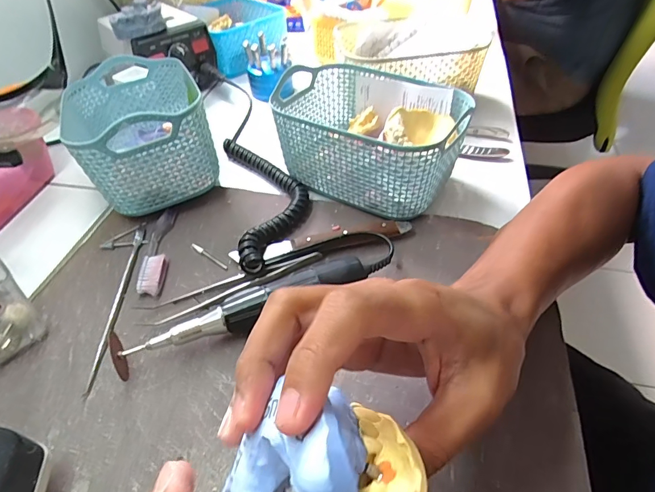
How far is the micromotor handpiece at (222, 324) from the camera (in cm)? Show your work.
Opposite edges: (113, 358), (360, 262)
Real size ≈ 18.9 cm
Size in pixels = √((360 - 113)² + (358 - 262)²) = 265 px
Focal length ≈ 420 px
Distance = focal length · real size / size in pixels = 420 · 18.9 / 265 = 30.0 cm
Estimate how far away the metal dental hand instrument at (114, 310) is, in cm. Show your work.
Opposite edges: (144, 223), (85, 398)
Real size ≈ 14.4 cm
Size in pixels = √((144 - 85)² + (398 - 223)²) = 185 px
Distance = focal length · real size / size in pixels = 420 · 14.4 / 185 = 32.7 cm
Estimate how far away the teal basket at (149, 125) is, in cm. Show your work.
Opposite edges: (136, 56), (136, 216)
Real size ≈ 15.7 cm
Size in pixels = 216 - 56 = 160 px
Distance = focal length · real size / size in pixels = 420 · 15.7 / 160 = 41.2 cm
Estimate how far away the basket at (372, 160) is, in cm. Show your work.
Opposite edges: (269, 99), (462, 145)
Real size ≈ 19.0 cm
Size in pixels = √((462 - 269)² + (145 - 99)²) = 198 px
Distance = focal length · real size / size in pixels = 420 · 19.0 / 198 = 40.3 cm
